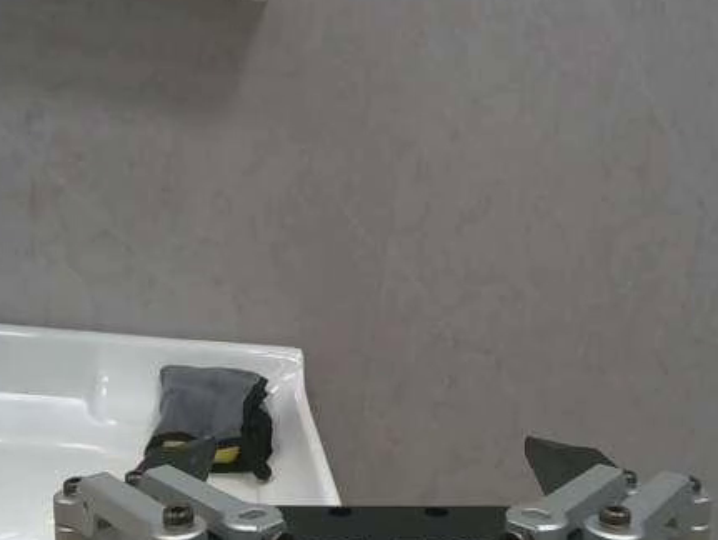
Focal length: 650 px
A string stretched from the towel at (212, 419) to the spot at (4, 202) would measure 0.317m.
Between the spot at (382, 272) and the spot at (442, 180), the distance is 0.125m.
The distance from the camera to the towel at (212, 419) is 0.574m.
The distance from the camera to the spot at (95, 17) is 0.637m.
